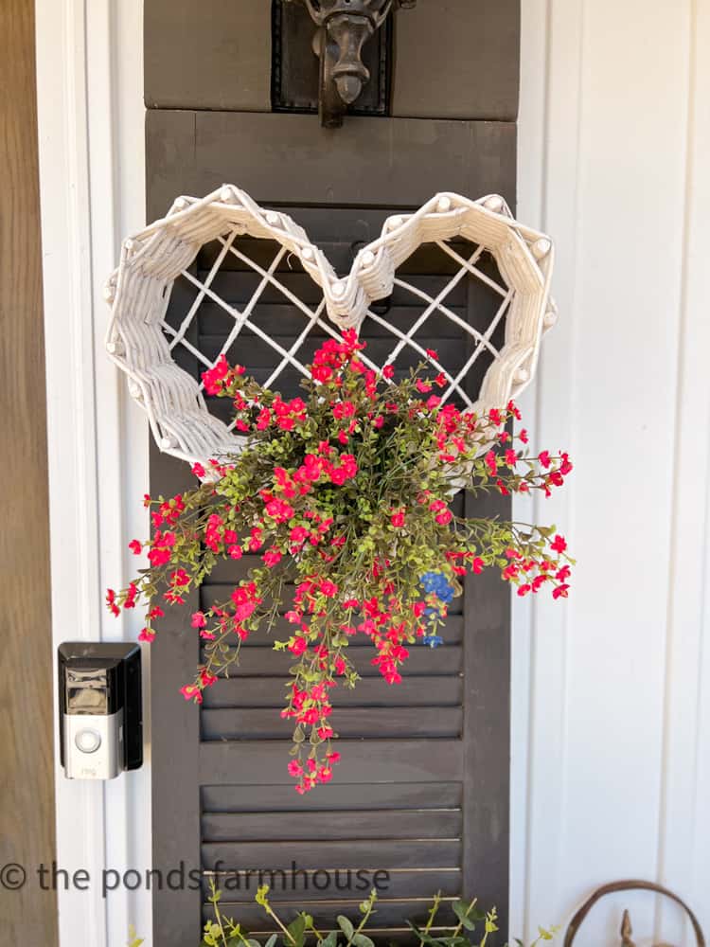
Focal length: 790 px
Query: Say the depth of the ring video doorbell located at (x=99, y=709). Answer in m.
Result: It's roughly 0.772 m from the lens.
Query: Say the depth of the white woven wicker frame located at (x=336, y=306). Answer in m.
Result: It's roughly 0.642 m from the lens.
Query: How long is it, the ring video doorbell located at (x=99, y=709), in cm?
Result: 13.3 cm or so.
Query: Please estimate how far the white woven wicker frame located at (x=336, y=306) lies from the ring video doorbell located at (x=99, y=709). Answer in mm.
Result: Straight line: 455 mm.
